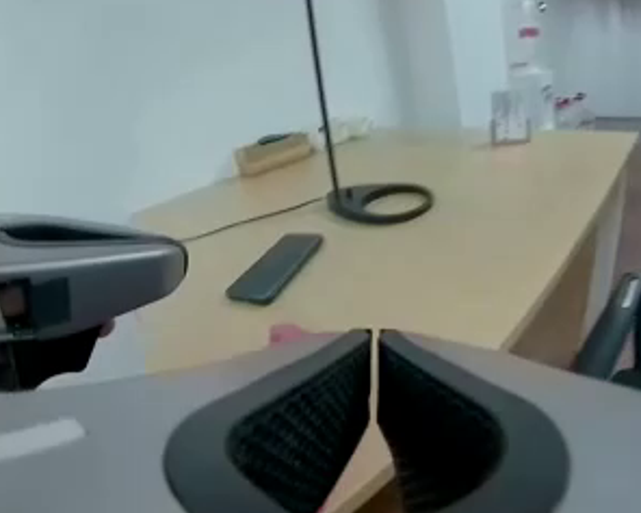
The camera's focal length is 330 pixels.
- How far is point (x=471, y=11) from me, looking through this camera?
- ~42.5 inches
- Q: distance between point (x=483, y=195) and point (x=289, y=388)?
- ~20.4 inches
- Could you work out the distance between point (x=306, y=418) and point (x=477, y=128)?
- ~41.5 inches
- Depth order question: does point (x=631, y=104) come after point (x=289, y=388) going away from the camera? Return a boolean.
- true
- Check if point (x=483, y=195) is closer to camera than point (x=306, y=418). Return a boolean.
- false
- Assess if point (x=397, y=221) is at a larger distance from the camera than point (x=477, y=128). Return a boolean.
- false
